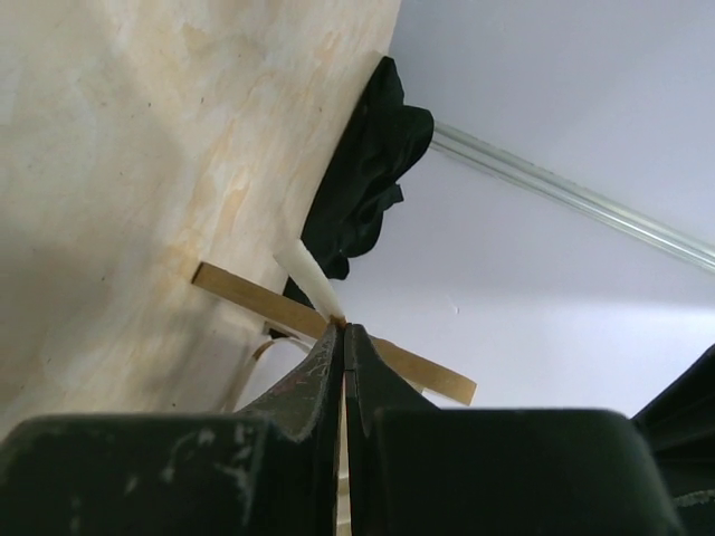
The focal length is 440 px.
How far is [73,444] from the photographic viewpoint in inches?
1.26

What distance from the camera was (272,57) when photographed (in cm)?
17.8

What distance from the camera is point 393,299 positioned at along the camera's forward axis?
2.336 ft

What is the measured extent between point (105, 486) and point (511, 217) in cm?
79.4

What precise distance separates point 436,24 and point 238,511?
0.61 metres

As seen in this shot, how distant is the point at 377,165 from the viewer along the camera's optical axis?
46.0cm

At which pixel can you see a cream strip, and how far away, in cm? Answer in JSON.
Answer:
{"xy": [311, 279], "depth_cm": 13.5}

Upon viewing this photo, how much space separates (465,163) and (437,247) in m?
0.16

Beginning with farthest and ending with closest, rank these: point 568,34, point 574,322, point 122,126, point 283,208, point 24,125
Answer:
point 574,322 > point 568,34 > point 283,208 > point 122,126 > point 24,125

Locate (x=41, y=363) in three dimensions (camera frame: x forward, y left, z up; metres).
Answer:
(0.114, 0.083, -0.024)

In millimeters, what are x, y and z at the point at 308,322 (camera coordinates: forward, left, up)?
(199, 22, -23)

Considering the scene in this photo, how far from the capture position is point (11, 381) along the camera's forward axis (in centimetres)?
10.5

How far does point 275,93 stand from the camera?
20.2cm

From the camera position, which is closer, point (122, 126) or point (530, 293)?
point (122, 126)

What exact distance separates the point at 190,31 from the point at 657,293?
0.87 meters

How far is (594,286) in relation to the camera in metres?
0.76

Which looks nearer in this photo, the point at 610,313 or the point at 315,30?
the point at 315,30

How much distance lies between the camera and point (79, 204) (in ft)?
0.33
